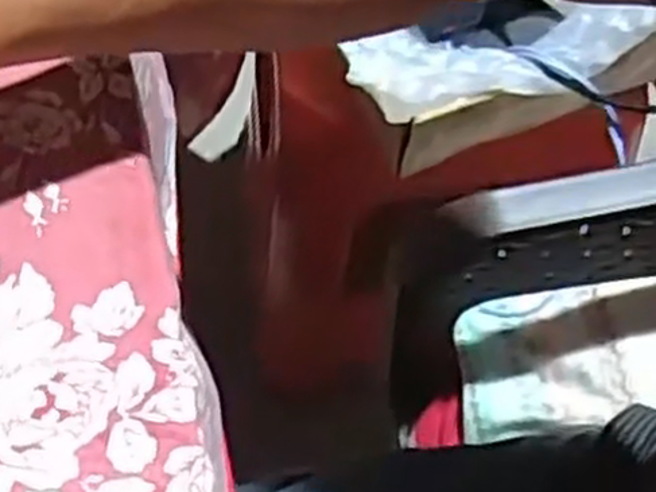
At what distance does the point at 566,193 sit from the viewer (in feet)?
1.88

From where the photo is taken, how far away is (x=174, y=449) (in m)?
0.38

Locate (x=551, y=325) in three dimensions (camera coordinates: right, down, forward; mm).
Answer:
(145, 51, 687)

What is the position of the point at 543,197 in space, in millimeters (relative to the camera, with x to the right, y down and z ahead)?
(118, -27, 572)

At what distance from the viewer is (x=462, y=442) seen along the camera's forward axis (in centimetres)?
67.9

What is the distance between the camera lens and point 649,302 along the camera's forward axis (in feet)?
2.20

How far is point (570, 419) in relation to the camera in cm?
66.6

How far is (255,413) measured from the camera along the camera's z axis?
102.1 centimetres

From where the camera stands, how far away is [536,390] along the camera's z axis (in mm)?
679

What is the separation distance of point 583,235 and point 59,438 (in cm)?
32.4

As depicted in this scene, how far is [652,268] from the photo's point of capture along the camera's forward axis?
24.53 inches

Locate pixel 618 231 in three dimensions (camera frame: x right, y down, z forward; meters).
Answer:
(0.161, -0.009, 0.582)

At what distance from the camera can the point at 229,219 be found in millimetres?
1337

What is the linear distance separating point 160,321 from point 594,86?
0.40 meters
